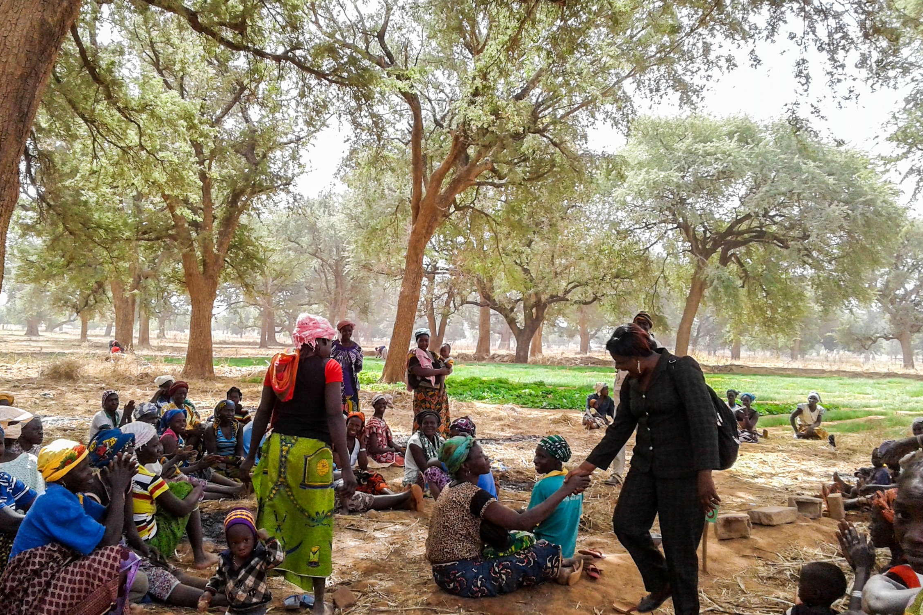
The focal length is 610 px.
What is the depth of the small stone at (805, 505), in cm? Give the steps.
Edge pixels: (787, 503), (822, 508)
Actual size ≈ 34.9 cm
Size in pixels = √((822 - 787)² + (508 - 503)²) = 35 px
Depth = focal length × actual size / size in pixels = 610 × 34.9 / 35 = 608.3 cm
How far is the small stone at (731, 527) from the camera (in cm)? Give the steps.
Edge pixels: (715, 526), (751, 526)
Actual size ≈ 31.8 cm
Size in pixels = 751 - 715 = 36 px
Depth = focal length × actual size / size in pixels = 610 × 31.8 / 36 = 538.8 cm
